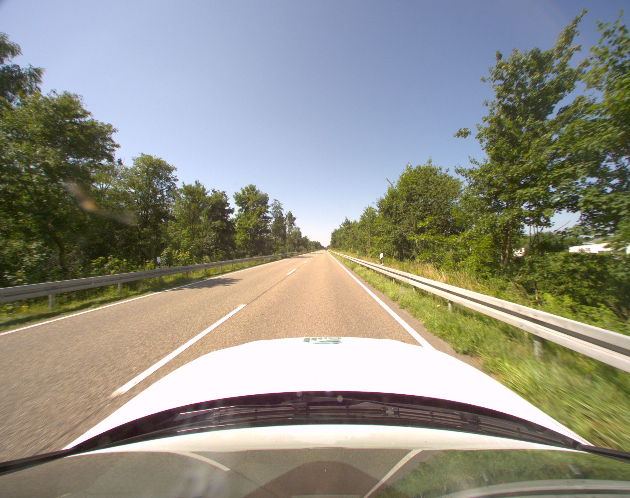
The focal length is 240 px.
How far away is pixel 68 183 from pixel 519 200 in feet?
55.4

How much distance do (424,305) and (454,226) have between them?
1665cm

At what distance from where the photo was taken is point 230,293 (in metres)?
8.29

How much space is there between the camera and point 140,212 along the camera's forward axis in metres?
37.3

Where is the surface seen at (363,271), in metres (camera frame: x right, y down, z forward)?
(2.28, 1.25, 12.31)

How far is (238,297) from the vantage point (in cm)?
758

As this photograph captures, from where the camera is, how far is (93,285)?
7.13 m

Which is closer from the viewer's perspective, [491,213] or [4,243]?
[491,213]

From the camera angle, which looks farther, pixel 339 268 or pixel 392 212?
pixel 392 212

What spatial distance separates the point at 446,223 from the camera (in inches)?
736

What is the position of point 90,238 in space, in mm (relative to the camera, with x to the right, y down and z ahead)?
(-10667, -429, 10985)

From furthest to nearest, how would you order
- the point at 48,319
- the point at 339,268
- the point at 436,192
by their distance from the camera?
the point at 436,192
the point at 339,268
the point at 48,319

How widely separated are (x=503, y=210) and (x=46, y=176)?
667 inches

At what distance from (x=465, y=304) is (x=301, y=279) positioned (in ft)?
27.8

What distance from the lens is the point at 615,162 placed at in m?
6.19

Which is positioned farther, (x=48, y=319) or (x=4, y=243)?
(x=4, y=243)

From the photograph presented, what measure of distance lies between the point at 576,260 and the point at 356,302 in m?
6.39

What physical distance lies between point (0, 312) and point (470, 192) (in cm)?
1568

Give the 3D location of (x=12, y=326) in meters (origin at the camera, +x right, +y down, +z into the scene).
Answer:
(-6.28, 1.59, 4.82)

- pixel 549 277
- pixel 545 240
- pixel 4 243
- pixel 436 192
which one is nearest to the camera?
pixel 549 277

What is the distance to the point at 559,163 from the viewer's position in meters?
7.04

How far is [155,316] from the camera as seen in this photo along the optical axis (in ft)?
18.3

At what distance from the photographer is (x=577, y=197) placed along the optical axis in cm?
652
